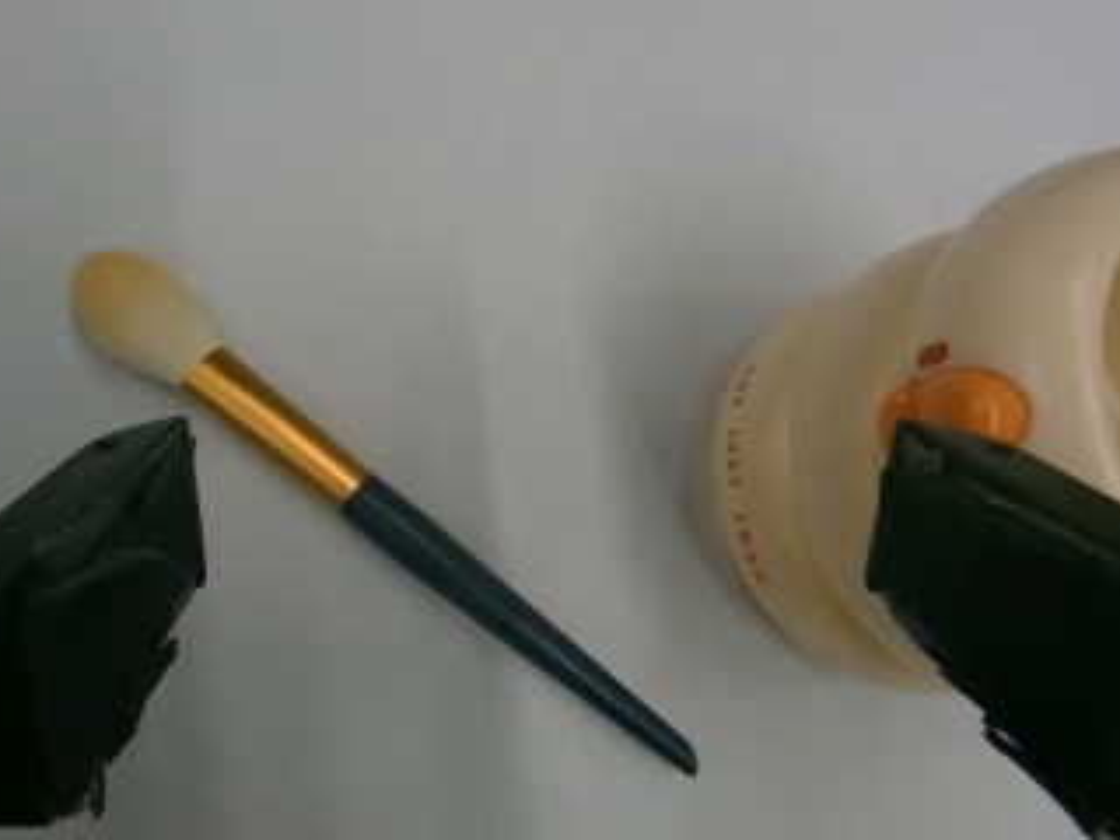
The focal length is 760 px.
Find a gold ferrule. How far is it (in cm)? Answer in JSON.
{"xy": [229, 386], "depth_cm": 17.3}
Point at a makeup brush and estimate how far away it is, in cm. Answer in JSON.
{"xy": [138, 313], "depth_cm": 17.0}
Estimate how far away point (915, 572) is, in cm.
8.2
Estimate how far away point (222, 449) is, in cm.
18.0
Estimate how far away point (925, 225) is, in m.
0.235
